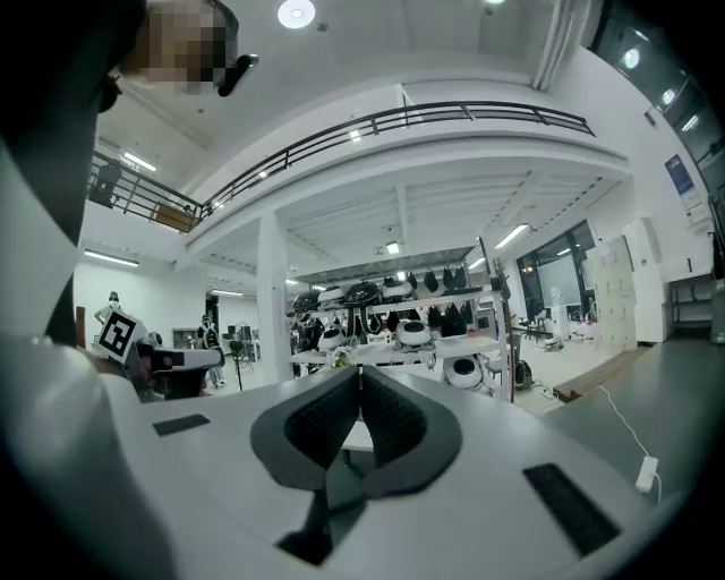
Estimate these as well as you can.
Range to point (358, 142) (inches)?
55.3

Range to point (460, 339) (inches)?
59.9

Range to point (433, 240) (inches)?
138.2

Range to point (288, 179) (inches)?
63.9

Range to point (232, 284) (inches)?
170.2

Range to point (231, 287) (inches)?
169.0

